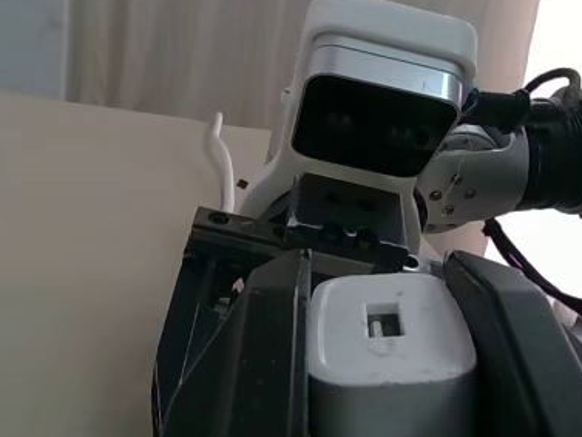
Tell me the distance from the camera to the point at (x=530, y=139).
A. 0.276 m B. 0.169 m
A. 0.276 m
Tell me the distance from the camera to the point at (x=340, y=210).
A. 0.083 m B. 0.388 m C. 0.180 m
C. 0.180 m
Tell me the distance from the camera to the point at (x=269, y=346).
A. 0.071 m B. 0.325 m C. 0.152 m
A. 0.071 m
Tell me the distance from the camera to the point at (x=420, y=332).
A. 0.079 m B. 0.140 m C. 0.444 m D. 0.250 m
A. 0.079 m
